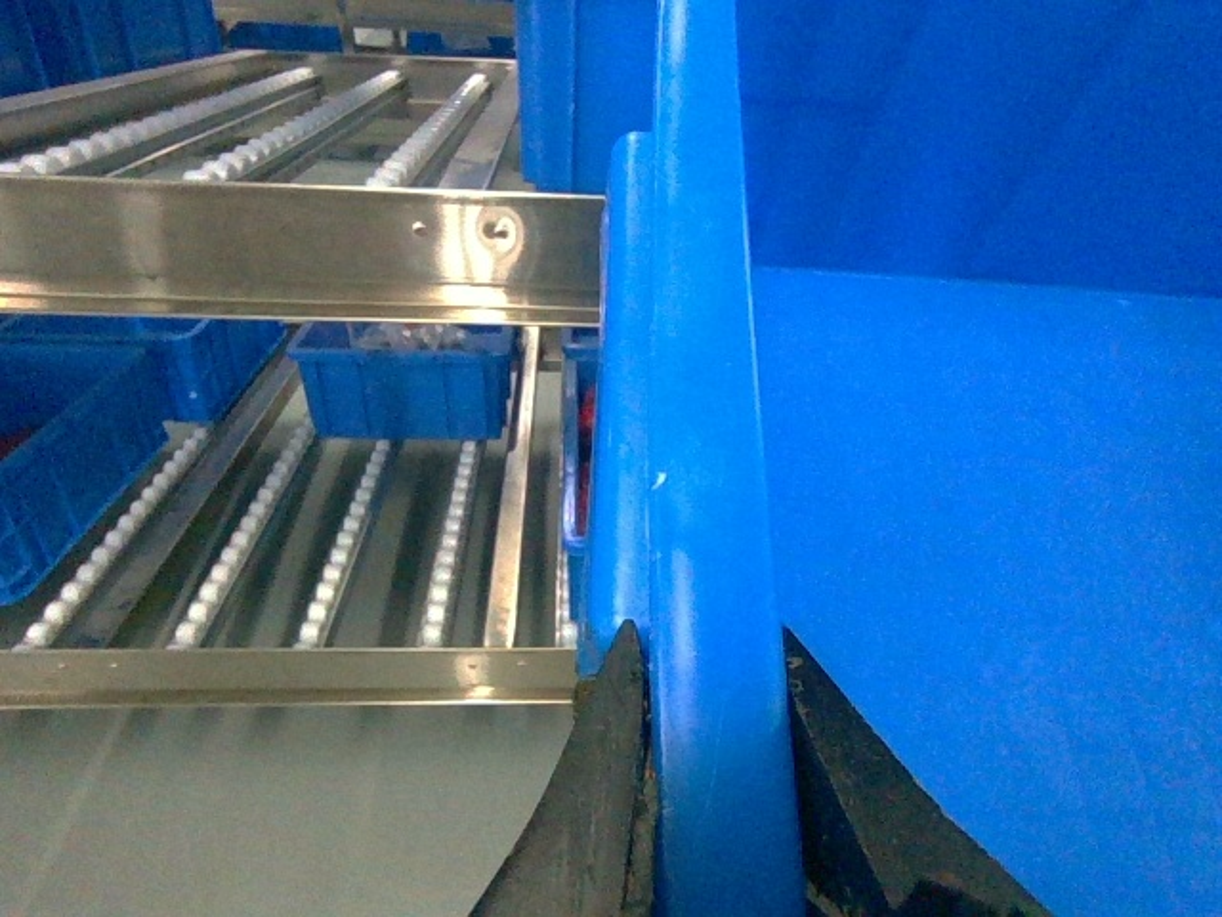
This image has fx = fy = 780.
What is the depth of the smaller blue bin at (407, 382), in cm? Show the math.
Physical span: about 32.0 cm
Edge pixels: (301, 379), (509, 385)
Span in pixels = sqrt((509 - 301)^2 + (385 - 379)^2) = 208 px
Depth = focal length * physical span / span in pixels = 780 * 32.0 / 208 = 120.0 cm
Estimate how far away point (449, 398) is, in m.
1.195
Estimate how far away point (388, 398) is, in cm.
120.4
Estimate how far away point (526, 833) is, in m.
0.070
